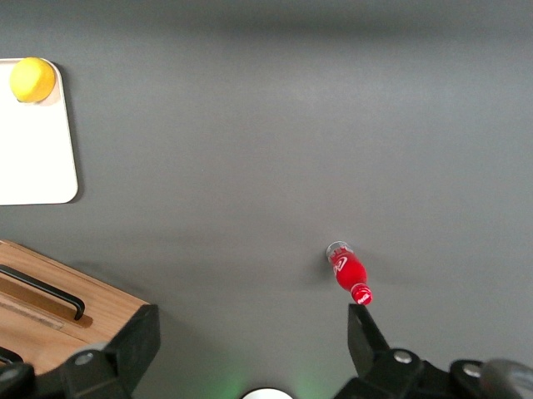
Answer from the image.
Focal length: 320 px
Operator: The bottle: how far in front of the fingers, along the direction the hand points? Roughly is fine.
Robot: about 359mm
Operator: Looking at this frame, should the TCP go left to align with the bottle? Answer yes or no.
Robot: no
